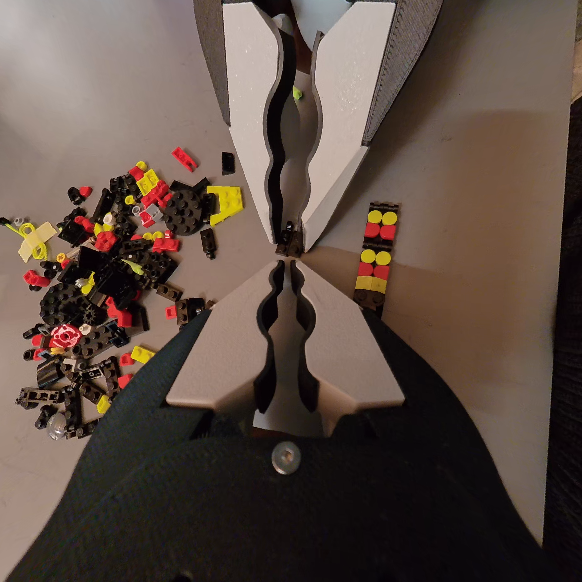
Query: what depth is the point at (x=196, y=174) at
Result: 18.3 centimetres
Query: what depth is the point at (x=342, y=63) at
Result: 9.2 centimetres
Query: what depth is the point at (x=34, y=225) at
Result: 20.1 centimetres
Query: what depth is the point at (x=20, y=245) at
Result: 20.0 centimetres
Query: what depth is the point at (x=344, y=18) at
Result: 8.6 centimetres
Query: what depth is the point at (x=551, y=71) at
Result: 14.9 centimetres
